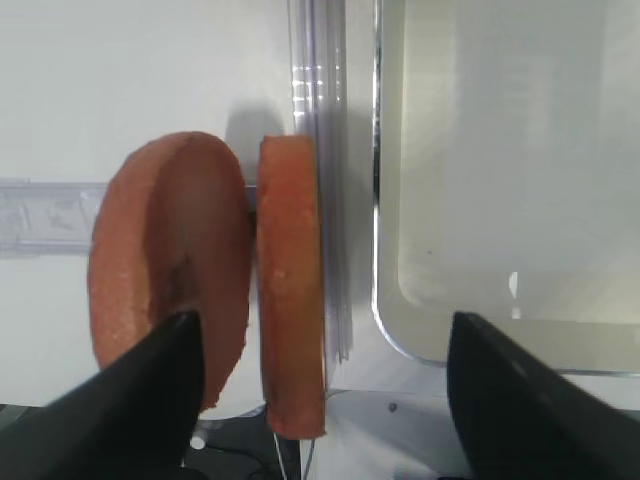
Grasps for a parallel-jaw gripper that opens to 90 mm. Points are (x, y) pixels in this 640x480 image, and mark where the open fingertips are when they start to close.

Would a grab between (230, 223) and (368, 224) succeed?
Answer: Yes

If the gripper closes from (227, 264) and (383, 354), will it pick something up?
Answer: Yes

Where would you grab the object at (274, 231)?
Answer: [[243, 277], [373, 269]]

